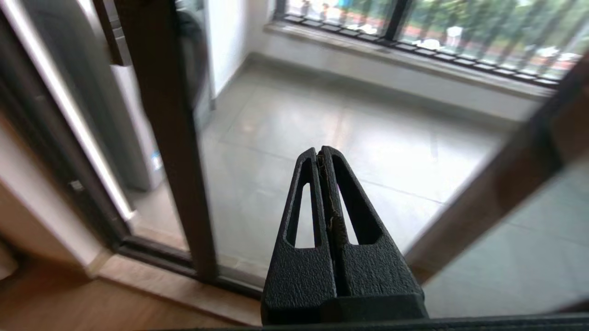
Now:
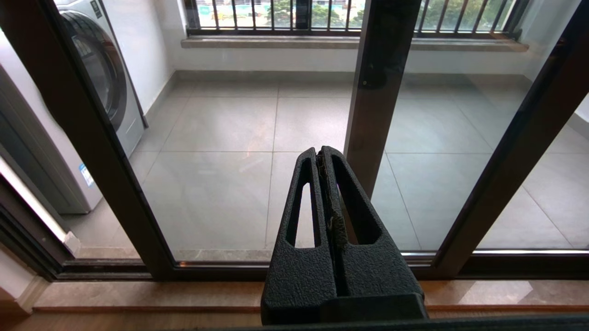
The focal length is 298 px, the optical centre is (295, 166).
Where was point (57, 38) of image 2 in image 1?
[182, 124]
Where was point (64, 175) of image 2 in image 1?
[138, 159]
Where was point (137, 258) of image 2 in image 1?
[185, 250]
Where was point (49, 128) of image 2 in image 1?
[136, 120]
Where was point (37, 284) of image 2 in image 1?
[103, 255]
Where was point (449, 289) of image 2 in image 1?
out of view
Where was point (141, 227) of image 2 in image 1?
[202, 249]
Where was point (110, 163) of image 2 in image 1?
[193, 208]
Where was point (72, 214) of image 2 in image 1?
[136, 189]
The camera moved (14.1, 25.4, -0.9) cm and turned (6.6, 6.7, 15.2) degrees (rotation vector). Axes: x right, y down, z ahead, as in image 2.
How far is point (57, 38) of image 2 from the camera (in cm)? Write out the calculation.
In image 1: (182, 124)
Lens distortion: small
Without the rotation = (182, 124) rotated by (-6.6, -6.7, -15.2) degrees = (138, 194)
Shift in y = 194 - 38 = 156 px
Pixels from centre = 194 - 166 = 28 px
Depth = (focal length * move down - pixels from centre * move ahead) / shift = (298 * 25.4 - 28 * (-0.9)) / 156 = (7569.2 - (-25.2)) / 156 = 7594.4 / 156 = 48.7 cm
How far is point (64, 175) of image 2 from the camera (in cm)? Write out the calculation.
In image 1: (138, 159)
Lens distortion: small
Without the rotation = (138, 159) rotated by (-6.6, -6.7, -15.2) degrees = (97, 244)
Shift in y = 244 - 175 = 69 px
Pixels from centre = 244 - 166 = 78 px
Depth = (focal length * move down - pixels from centre * move ahead) / shift = (298 * 25.4 - 78 * (-0.9)) / 69 = (7569.2 - (-70.2)) / 69 = 7639.4 / 69 = 110.7 cm
